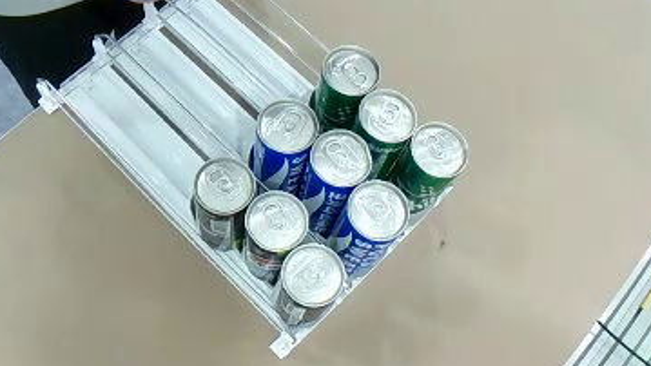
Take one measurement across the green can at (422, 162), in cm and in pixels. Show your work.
Physical size ≈ 4.8 cm
Opposite edges: (405, 153), (454, 180)
Size in pixels = √((454 − 405)² + (180 − 153)²) = 56 px
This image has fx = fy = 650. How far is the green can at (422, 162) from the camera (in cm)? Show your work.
Distance from the camera = focal length × physical size ÷ size in pixels = 650 × 4.8 ÷ 56 = 55.7 cm
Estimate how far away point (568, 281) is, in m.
0.652
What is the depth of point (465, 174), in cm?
68.2
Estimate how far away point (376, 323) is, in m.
0.634
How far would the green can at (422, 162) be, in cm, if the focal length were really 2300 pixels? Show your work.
Distance from the camera = focal length × physical size ÷ size in pixels = 2300 × 4.8 ÷ 56 = 197.1 cm
